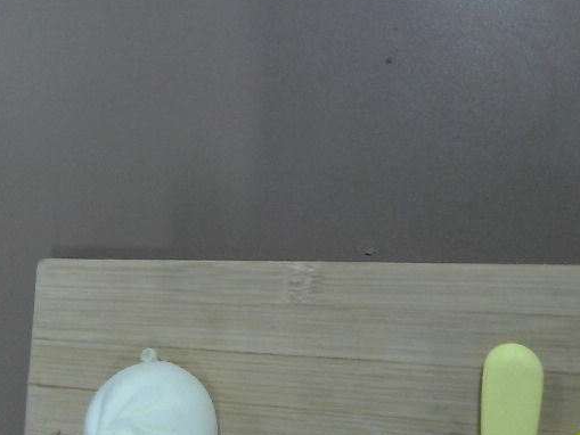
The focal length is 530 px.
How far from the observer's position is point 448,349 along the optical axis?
0.224 m

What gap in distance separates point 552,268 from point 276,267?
0.117m

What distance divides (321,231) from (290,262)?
25 millimetres

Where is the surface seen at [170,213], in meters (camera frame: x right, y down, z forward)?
(-0.064, -0.002, 0.279)

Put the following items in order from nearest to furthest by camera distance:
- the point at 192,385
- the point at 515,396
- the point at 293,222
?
the point at 515,396, the point at 192,385, the point at 293,222

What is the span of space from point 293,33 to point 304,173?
0.245 feet

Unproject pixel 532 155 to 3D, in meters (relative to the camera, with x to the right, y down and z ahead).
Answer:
(0.110, -0.028, 0.239)

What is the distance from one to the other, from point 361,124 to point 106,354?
169 mm

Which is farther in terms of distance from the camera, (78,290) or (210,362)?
(78,290)

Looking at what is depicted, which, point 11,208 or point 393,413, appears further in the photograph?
point 11,208

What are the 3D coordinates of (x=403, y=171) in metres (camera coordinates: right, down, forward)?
(0.054, -0.022, 0.252)

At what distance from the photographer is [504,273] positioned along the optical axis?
22.3 centimetres

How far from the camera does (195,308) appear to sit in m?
0.252

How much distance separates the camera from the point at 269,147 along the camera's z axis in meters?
0.270

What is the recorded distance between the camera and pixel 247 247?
267mm

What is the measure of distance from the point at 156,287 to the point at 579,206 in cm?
19.7

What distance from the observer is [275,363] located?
0.241 m

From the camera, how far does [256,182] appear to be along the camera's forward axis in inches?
10.61

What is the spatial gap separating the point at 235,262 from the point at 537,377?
136mm

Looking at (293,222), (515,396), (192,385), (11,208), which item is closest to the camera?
(515,396)

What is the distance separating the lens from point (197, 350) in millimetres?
250

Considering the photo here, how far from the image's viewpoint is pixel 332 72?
0.871 ft

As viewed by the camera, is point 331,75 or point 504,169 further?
point 331,75
